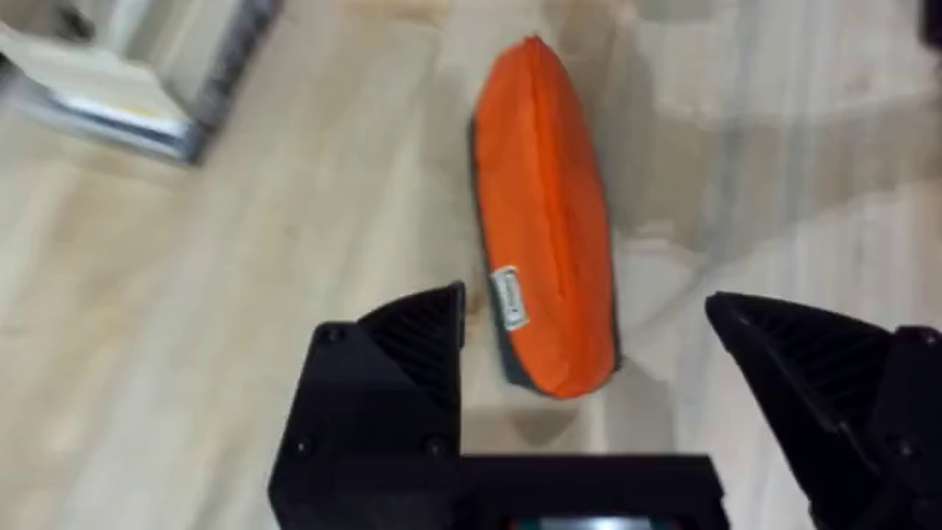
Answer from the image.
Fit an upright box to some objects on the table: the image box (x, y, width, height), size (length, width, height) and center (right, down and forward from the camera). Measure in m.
- orange pencil case: [471, 37, 147, 361]; [0.213, 0.079, 0.092]; [0.047, -0.026, 0.345] m

